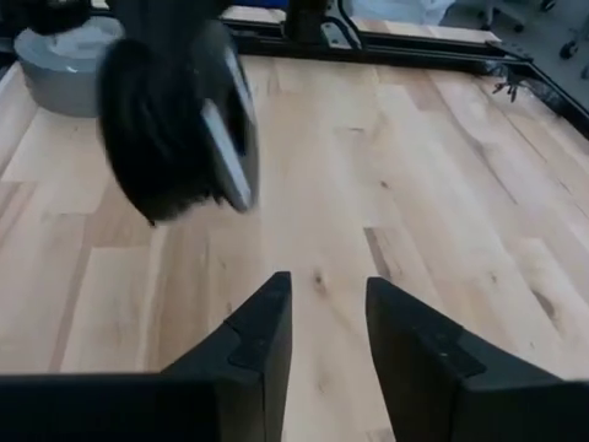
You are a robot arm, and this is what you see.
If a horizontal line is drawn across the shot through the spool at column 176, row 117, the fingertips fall below it.
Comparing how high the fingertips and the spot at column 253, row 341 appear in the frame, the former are higher.
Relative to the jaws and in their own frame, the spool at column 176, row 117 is 5.1 cm to the left, 4.2 cm up and 4.5 cm forward.
